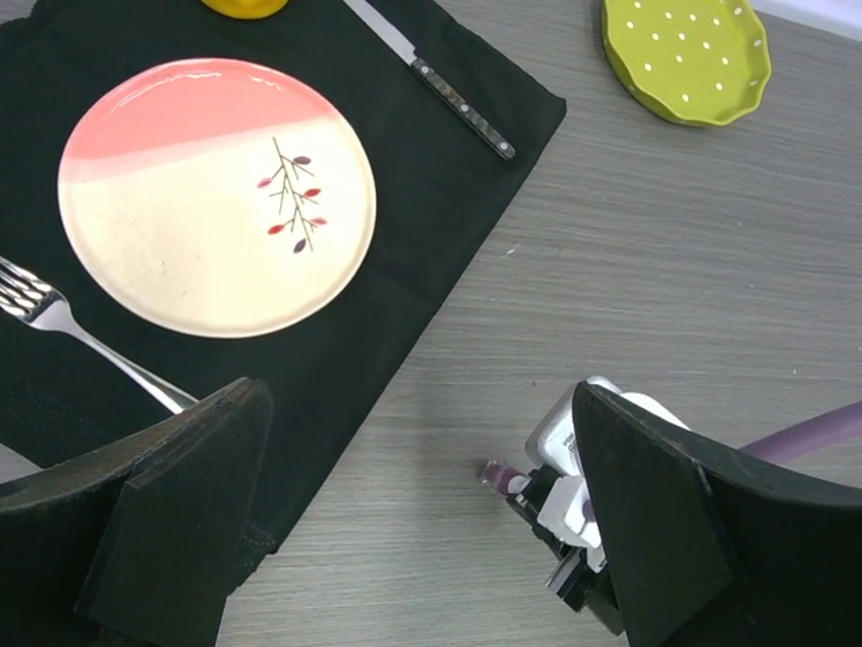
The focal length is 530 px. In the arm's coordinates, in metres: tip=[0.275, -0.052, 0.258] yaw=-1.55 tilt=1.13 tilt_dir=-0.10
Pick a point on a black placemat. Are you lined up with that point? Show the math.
Black placemat: at (445, 188)
Spot straight below the gripper: (334, 429)
Offset right in the picture ≈ 0.079 m
Offset up in the picture ≈ 0.191 m
Picture right, in the arm's axes = (cos(yaw), sin(yaw)) = (cos(-1.55), sin(-1.55)) = (0.021, -1.000)
Picture up, in the arm's axes = (-sin(yaw), cos(yaw)) = (1.000, 0.021)
Move = offset right × picture right + offset up × picture up = 0.079 × (0.021, -1.000) + 0.191 × (1.000, 0.021) = (0.193, -0.075) m
Goal = tip + move = (0.275, -0.052) + (0.193, -0.075) = (0.468, -0.127) m
Length of the move = √(0.193² + (-0.075)²) = 0.207 m
Lined up (within 0.02 m)? 0.207 ≥ 0.02, so no
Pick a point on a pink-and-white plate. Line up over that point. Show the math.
Pink-and-white plate: at (217, 182)
Spot straight below the gripper: (334, 429)
Offset right in the picture ≈ -0.091 m
Offset up in the picture ≈ 0.171 m
Picture right, in the arm's axes = (cos(yaw), sin(yaw)) = (cos(-1.55), sin(-1.55)) = (0.021, -1.000)
Picture up, in the arm's axes = (-sin(yaw), cos(yaw)) = (1.000, 0.021)
Move = offset right × picture right + offset up × picture up = -0.091 × (0.021, -1.000) + 0.171 × (1.000, 0.021) = (0.169, 0.095) m
Goal = tip + move = (0.275, -0.052) + (0.169, 0.095) = (0.444, 0.043) m
Length of the move = √(0.169² + 0.095²) = 0.194 m
Already lined up (within 0.02 m)? 0.194 ≥ 0.02, so no
